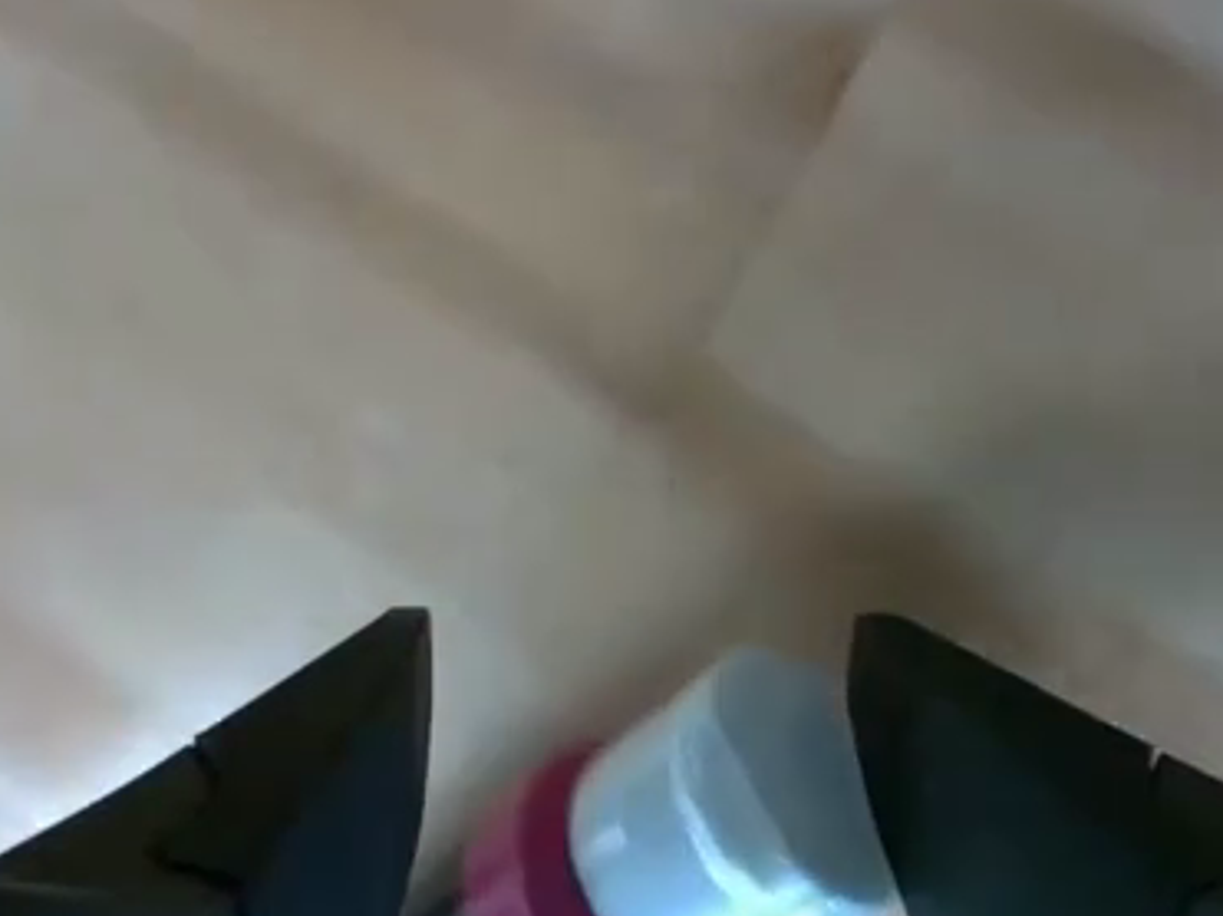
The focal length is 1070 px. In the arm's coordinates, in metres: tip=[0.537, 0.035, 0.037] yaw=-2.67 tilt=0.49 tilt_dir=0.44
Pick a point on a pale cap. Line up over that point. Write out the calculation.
Pale cap: at (660, 864)
Going straight down, the gripper lands at: (698, 633)
Gap right in the picture ≈ 0.005 m (measured parallel to the ground, though from here the point appears left of the landing spot)
Gap up in the picture ≈ -0.014 m
Picture right, in the arm's axes = (cos(yaw), sin(yaw)) = (cos(-2.67), sin(-2.67)) = (-0.891, -0.454)
Picture up, in the arm's axes = (-sin(yaw), cos(yaw)) = (0.454, -0.891)
Move = gap right × picture right + gap up × picture up = 0.005 × (-0.891, -0.454) + (-0.014) × (0.454, -0.891) = (-0.011, 0.010) m
Target = tip + move = (0.537, 0.035) + (-0.011, 0.010) = (0.526, 0.045) m
Length of the move = √((-0.011)² + 0.010²) = 0.015 m
Lined up before the move (within 0.02 m)? 0.015 < 0.02, so yes
